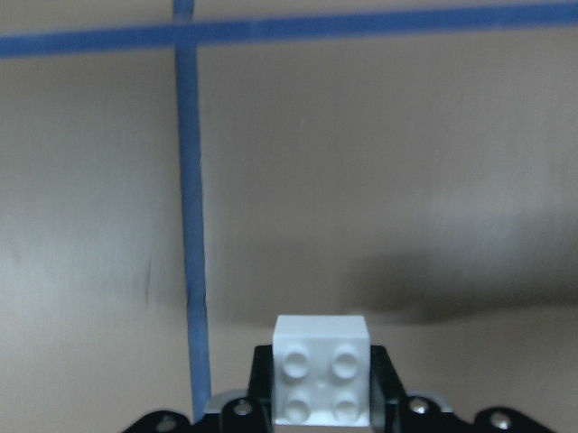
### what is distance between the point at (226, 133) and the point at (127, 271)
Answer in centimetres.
8.4

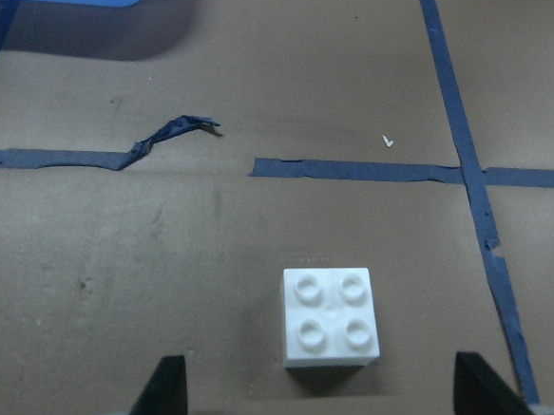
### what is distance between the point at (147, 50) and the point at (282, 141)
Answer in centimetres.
9.1

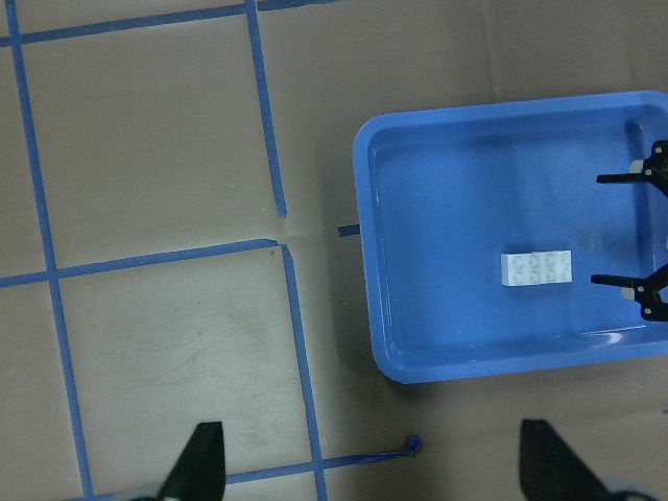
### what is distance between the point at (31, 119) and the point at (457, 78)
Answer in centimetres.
44.2

